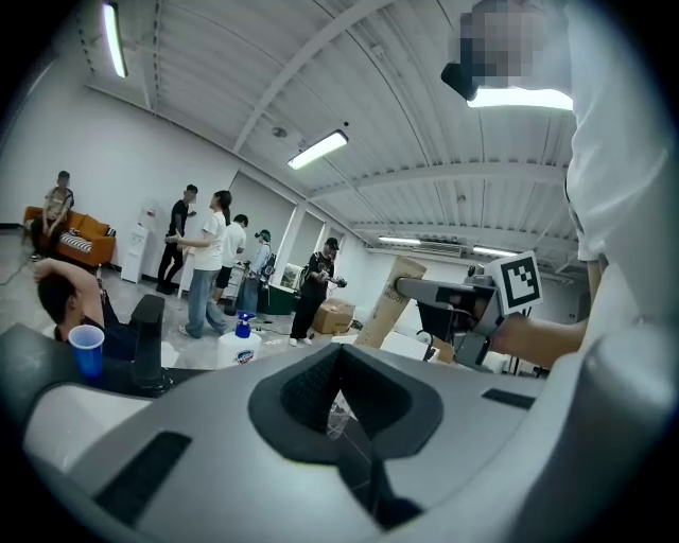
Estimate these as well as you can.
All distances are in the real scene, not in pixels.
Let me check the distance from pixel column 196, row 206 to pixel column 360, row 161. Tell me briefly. ~291 cm
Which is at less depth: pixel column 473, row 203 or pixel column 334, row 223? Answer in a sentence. Pretty sure it's pixel column 473, row 203.
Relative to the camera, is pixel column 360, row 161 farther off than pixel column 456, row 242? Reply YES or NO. NO.
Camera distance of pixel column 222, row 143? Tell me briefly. 206 cm, roughly.
